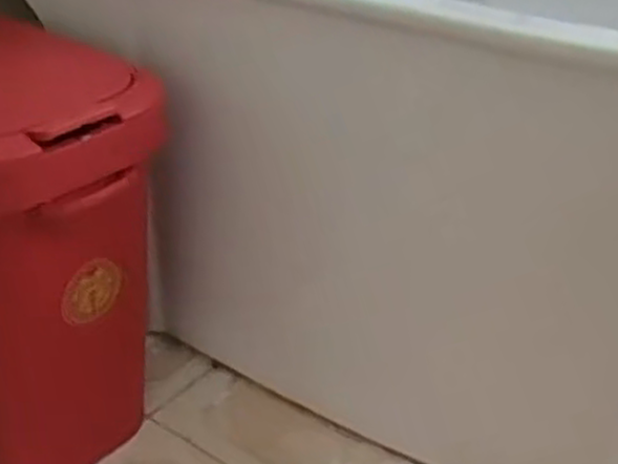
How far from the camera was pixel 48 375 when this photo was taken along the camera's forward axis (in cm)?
66.0

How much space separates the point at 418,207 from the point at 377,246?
0.163 ft

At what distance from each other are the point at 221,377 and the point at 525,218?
329 millimetres

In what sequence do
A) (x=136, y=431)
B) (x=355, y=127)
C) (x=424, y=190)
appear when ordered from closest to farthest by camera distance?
(x=355, y=127)
(x=424, y=190)
(x=136, y=431)

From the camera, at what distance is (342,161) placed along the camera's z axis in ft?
2.081

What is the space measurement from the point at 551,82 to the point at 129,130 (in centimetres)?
29.6

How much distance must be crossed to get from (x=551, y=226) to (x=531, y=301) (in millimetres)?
78

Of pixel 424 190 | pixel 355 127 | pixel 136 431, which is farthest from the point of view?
pixel 136 431

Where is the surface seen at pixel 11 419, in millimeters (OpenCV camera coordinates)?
(-245, 154, 672)

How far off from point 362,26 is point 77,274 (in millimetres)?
269

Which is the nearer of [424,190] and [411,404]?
[424,190]

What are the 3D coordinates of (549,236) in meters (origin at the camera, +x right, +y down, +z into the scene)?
(0.197, 0.004, 0.706)

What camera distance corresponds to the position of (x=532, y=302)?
74.2cm

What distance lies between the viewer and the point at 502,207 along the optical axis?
686mm

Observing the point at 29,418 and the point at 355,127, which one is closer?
the point at 355,127

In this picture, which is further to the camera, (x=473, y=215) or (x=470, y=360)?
(x=470, y=360)

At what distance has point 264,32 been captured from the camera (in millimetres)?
582

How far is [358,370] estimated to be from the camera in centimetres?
77.1

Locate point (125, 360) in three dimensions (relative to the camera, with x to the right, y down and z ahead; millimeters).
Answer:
(-155, 108, 695)

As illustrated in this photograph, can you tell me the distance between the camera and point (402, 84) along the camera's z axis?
22.74 inches

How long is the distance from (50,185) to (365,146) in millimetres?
230

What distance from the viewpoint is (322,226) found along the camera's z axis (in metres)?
0.682

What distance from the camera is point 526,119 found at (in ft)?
2.049
